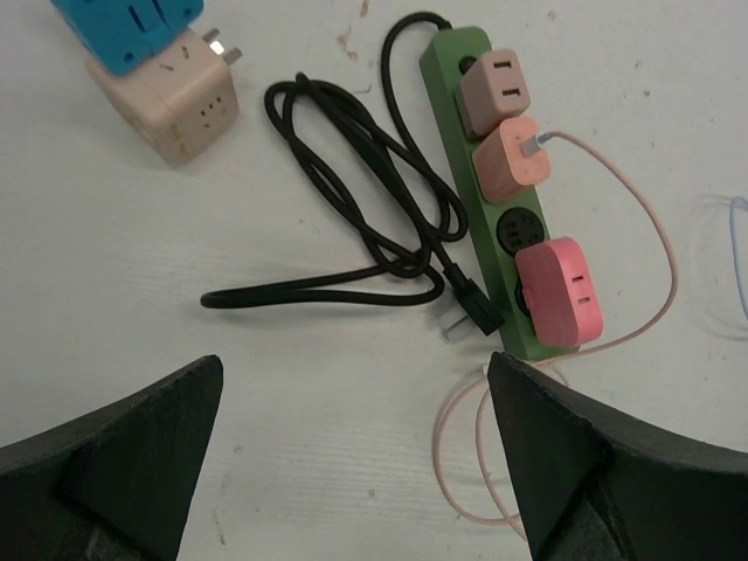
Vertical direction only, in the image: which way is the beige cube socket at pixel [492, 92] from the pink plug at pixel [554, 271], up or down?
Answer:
up
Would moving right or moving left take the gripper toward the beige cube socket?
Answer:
right
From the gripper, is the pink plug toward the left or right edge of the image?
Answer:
right
